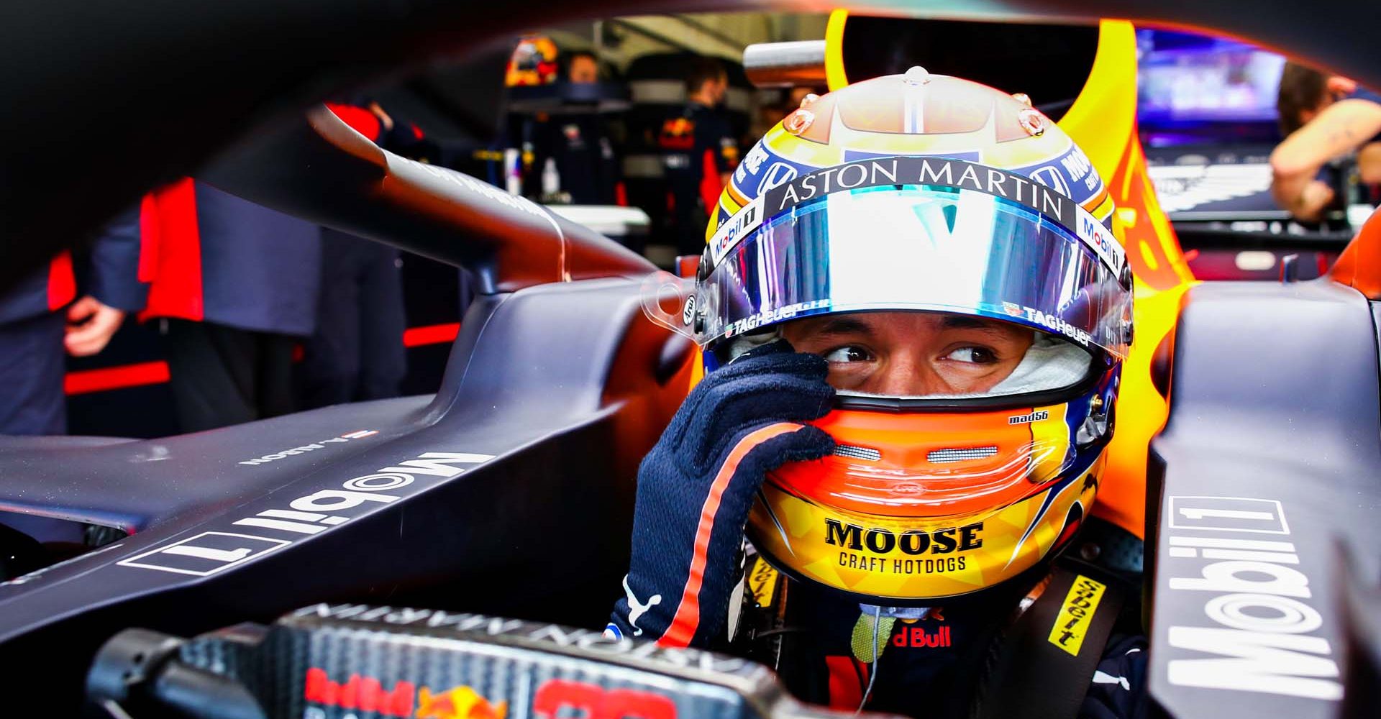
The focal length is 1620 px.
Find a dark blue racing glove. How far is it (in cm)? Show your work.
Location: (714, 490)
Edge pixels: (639, 636), (789, 346)
Apparent size = sqrt((789 - 639)**2 + (636 - 346)**2) = 326 px
Actual size ~ 17.4 cm
Depth = focal length * actual size / apparent size = 1620 * 17.4 / 326 = 86.5 cm
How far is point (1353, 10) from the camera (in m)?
0.470
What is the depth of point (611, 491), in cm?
109.1
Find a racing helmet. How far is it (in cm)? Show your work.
Location: (927, 250)
Edge pixels: (902, 76), (951, 602)
Apparent size = sqrt((951 - 902)**2 + (602 - 76)**2) = 528 px
Actual size ~ 30.3 cm
Depth = focal length * actual size / apparent size = 1620 * 30.3 / 528 = 93.0 cm
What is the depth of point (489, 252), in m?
1.208
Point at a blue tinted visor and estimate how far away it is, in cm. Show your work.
Location: (913, 268)
Edge pixels: (714, 264), (1128, 280)
Apparent size = sqrt((1128 - 714)**2 + (280 - 264)**2) = 414 px
Actual size ~ 23.7 cm
Depth = focal length * actual size / apparent size = 1620 * 23.7 / 414 = 92.7 cm
